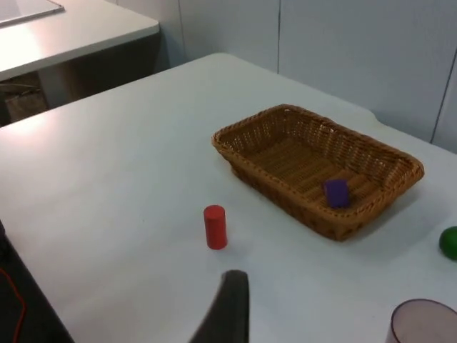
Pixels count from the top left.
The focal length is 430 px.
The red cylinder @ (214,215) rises 6.0cm from the table.
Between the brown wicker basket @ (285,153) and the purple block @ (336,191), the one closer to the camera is the purple block.
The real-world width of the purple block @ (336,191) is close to 3.4cm.
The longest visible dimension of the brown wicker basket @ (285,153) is 29.9cm.
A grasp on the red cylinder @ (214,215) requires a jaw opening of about 2.7cm.
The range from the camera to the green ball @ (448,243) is 57.0cm.
